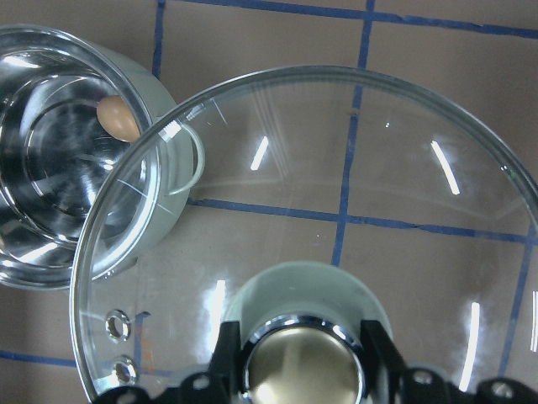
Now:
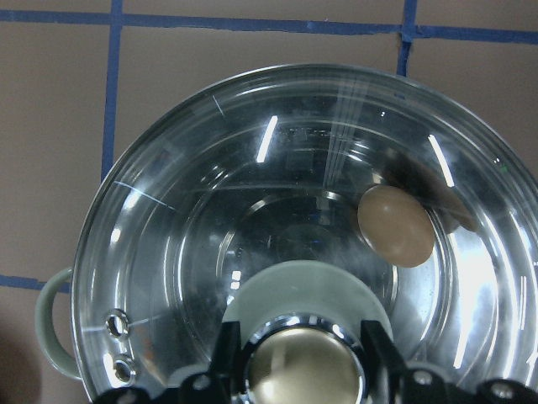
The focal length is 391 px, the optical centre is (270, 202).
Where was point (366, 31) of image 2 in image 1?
out of view
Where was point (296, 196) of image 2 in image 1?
[73, 105]
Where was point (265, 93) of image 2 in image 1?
[11, 32]
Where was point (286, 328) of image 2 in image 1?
moved
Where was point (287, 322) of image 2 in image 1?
moved
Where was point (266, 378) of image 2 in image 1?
moved
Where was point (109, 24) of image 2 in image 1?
out of view
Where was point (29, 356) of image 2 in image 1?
out of view
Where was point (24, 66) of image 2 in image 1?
out of view
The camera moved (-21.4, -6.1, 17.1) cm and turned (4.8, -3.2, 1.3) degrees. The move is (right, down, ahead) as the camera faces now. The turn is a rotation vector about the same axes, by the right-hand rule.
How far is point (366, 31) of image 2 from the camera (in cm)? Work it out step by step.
In image 1: out of view, so can't triangulate
Depth: about 31.4 cm
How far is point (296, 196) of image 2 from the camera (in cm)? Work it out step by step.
In image 1: (73, 105)
Lens distortion: small
With the camera's turn undone = (73, 105) rotated by (-4.8, 3.2, -1.3) degrees = (101, 145)
Parallax in x = 101 - 296 = -195 px
Pixels from centre = 101 - 270 = -169 px
Depth = (focal length * move right - pixels from centre * move ahead) / parallax = (391 * (-21.4) - (-169) * 17.1) / (-195) = (-8367.4 - (-2889.9)) / (-195) = -5477.5 / (-195) = 28.1 cm
